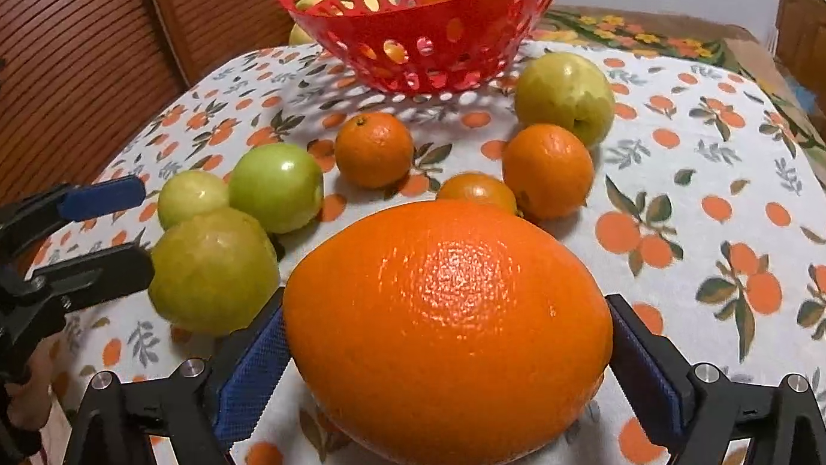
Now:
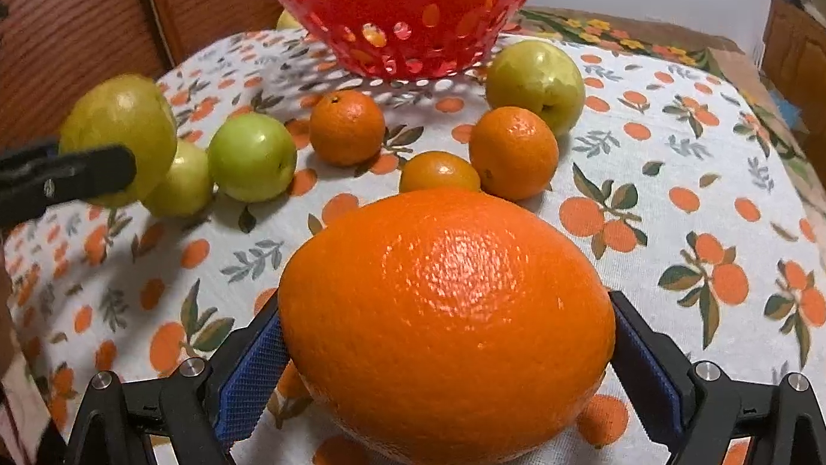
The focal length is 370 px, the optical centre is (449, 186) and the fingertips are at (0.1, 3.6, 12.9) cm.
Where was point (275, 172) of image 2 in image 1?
[303, 202]
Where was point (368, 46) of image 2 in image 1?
[389, 62]
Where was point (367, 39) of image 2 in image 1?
[387, 56]
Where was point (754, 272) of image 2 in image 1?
[787, 279]
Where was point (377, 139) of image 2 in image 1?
[406, 161]
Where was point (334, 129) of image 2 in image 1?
[362, 154]
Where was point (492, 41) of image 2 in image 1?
[514, 50]
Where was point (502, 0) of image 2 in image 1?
[525, 10]
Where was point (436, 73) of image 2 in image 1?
[459, 86]
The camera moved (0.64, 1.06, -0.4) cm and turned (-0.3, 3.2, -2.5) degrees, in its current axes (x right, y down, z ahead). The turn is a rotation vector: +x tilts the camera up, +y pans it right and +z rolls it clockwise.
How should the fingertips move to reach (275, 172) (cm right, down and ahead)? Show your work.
Same point in image 1: (303, 202)
Lens distortion: too large to triangulate
Depth by eye ≈ 18.2 cm
Right of the camera ≈ -9.3 cm
Down from the camera ≈ -0.8 cm
Offset = (right, down, depth) - fingertips = (-9.3, -0.8, 18.2) - (0.1, 3.6, 12.9) = (-9.4, -4.4, 5.3) cm
If I closed now, would that point be between the fingertips? no
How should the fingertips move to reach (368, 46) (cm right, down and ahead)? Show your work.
Same point in image 1: (389, 62)
Lens distortion: too large to triangulate
Depth by eye ≈ 24.1 cm
Right of the camera ≈ -5.6 cm
Down from the camera ≈ -9.8 cm
Offset = (right, down, depth) - fingertips = (-5.6, -9.8, 24.1) - (0.1, 3.6, 12.9) = (-5.7, -13.4, 11.2) cm
If I closed now, would that point be between the fingertips? no
